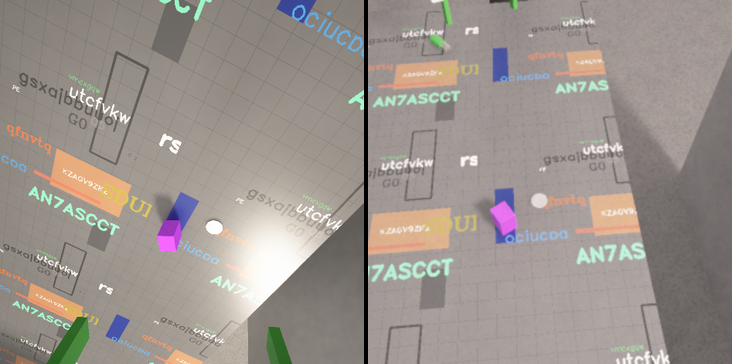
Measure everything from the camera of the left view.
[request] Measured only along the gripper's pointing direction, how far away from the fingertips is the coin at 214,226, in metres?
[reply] 0.234m forward.
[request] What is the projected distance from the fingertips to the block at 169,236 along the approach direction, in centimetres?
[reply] Approximately 20.9cm.
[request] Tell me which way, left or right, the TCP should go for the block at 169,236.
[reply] Left, I think.
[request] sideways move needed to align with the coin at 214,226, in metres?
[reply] Roughly 0.022m to the right for the coin at 214,226.
